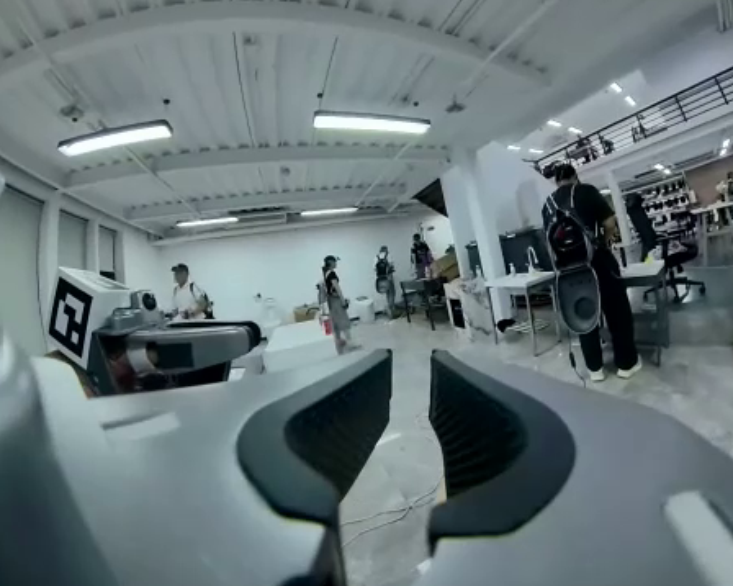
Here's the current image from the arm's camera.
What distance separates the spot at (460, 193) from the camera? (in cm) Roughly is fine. 368
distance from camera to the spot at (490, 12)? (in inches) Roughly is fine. 35
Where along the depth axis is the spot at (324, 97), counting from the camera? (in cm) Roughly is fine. 189
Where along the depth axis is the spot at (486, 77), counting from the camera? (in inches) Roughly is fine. 64
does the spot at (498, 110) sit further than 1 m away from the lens Yes
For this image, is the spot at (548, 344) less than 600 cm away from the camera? Yes
